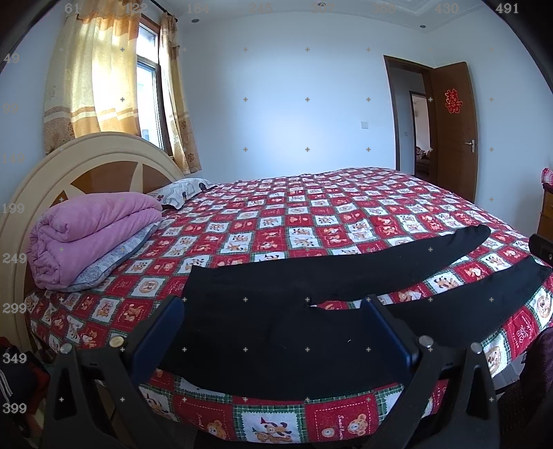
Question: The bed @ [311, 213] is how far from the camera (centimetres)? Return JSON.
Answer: {"answer_cm": 76.7}

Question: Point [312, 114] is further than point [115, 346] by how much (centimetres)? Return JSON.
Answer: {"answer_cm": 204.3}

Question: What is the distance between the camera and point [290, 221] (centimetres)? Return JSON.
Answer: {"answer_cm": 71.5}

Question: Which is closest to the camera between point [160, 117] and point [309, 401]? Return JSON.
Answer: {"answer": "point [309, 401]"}

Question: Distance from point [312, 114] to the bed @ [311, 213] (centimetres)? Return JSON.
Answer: {"answer_cm": 189.8}

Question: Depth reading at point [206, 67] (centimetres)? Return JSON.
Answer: {"answer_cm": 183.9}

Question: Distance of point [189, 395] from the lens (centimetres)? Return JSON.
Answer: {"answer_cm": 22.6}

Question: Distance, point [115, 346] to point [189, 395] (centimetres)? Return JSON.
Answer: {"answer_cm": 25.4}

